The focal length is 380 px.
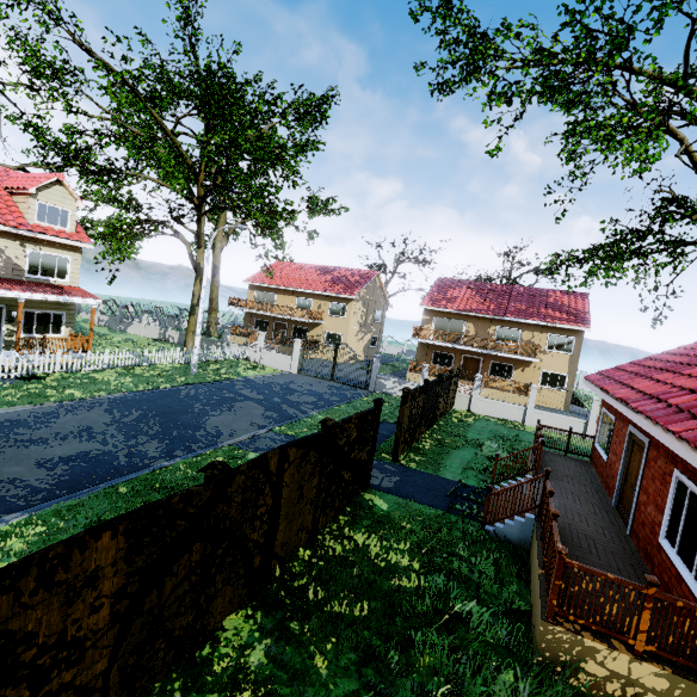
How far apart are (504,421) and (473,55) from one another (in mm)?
23450

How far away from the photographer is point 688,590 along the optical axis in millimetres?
5714

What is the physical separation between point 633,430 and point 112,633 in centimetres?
1108

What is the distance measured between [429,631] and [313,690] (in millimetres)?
1901

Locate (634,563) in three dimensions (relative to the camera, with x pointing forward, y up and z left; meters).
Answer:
(7.34, -4.23, -5.62)

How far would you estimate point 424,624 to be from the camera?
6.16 meters

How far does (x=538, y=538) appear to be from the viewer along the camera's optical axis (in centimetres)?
779

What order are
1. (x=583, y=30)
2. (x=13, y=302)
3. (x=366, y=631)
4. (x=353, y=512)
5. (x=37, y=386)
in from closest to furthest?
1. (x=366, y=631)
2. (x=353, y=512)
3. (x=583, y=30)
4. (x=37, y=386)
5. (x=13, y=302)

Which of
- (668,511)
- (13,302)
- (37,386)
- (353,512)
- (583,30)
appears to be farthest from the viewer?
(13,302)

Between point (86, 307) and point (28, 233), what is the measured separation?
3710 cm

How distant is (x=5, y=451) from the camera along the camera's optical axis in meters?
10.5

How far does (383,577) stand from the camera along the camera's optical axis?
7.14m

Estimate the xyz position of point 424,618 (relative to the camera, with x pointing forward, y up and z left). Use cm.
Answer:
(625, -441, -125)

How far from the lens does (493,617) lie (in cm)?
654

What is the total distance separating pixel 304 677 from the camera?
500 centimetres

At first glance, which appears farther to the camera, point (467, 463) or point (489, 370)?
point (489, 370)

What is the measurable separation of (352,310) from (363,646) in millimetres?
33450

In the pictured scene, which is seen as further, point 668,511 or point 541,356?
point 541,356

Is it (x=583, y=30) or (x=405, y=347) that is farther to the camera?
(x=405, y=347)

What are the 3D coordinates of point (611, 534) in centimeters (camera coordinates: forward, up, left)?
(843, -417, -594)

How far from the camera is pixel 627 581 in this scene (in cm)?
515

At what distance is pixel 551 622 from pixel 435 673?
1.86 m

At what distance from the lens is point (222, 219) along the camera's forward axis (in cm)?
4151
